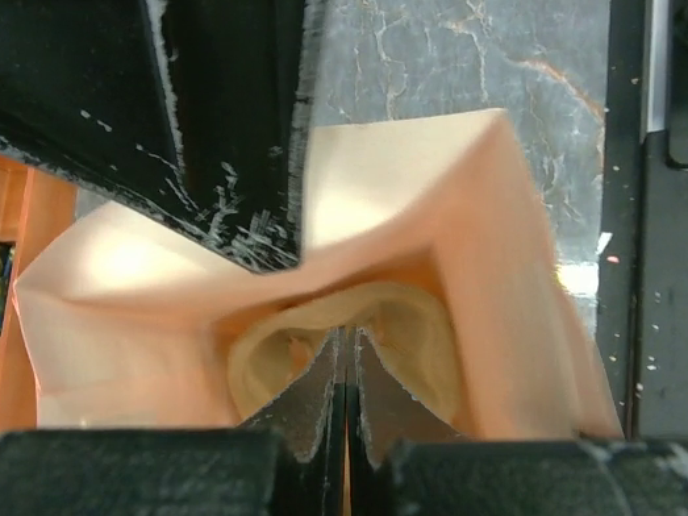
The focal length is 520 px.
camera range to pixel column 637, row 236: 0.34 metres
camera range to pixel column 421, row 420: 0.08 metres
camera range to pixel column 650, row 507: 0.03 metres
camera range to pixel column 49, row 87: 0.08 metres
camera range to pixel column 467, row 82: 0.39 metres
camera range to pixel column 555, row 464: 0.03 metres
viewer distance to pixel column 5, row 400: 0.42 metres
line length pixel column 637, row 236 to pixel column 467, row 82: 0.17 metres
